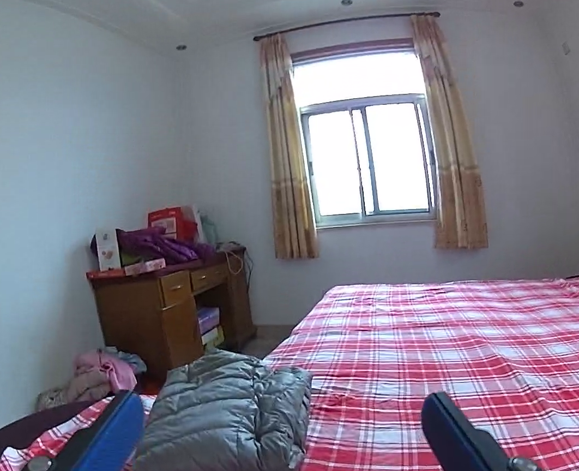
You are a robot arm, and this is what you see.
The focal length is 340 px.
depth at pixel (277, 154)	2.70 meters
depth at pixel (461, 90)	2.25 meters
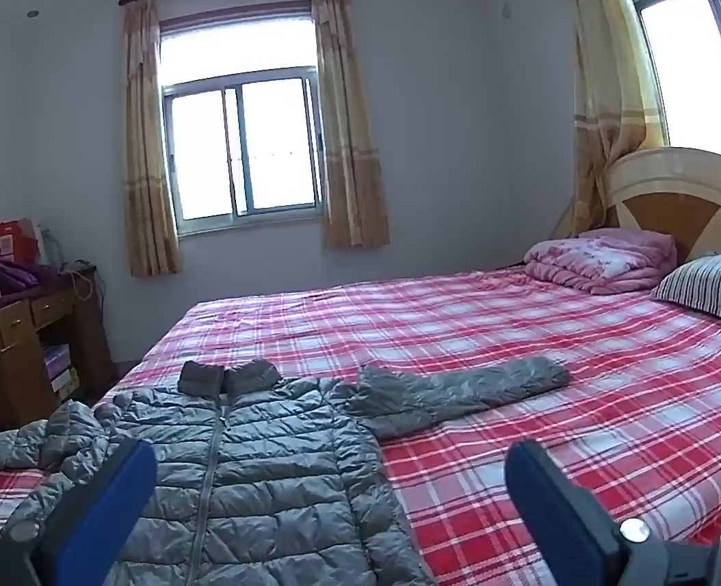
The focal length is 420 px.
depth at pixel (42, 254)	2.10 meters
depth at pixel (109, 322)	2.34 meters
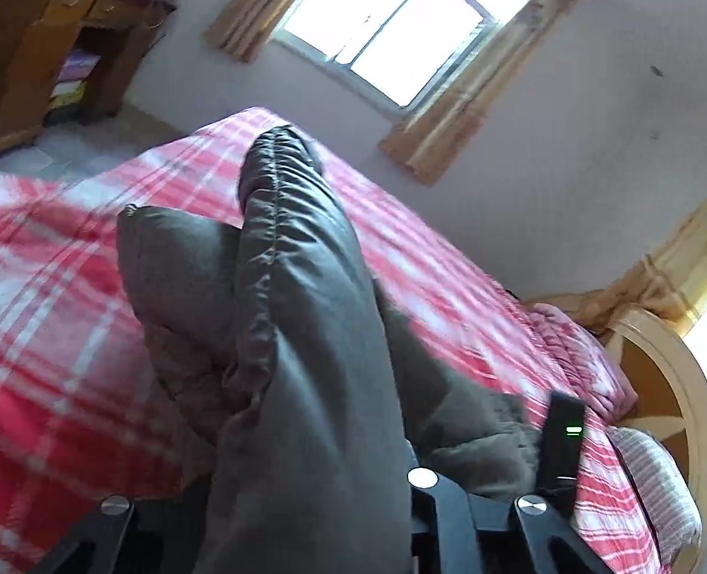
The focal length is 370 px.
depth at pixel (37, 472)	0.09 meters
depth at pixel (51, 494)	0.09 meters
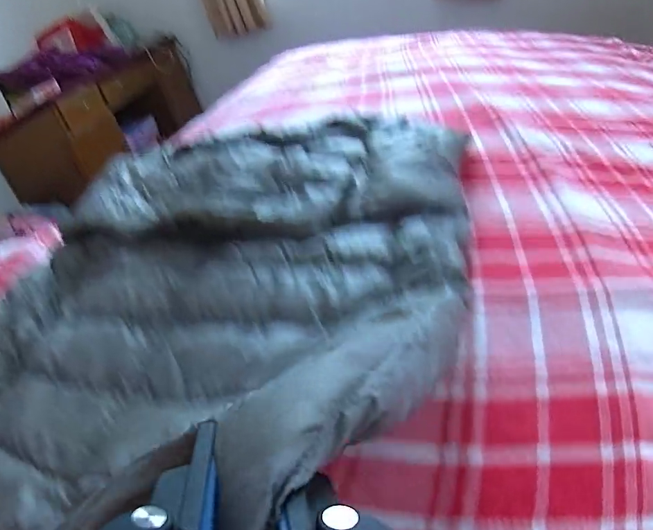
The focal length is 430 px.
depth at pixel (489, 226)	0.36 meters
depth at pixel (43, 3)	1.87 meters
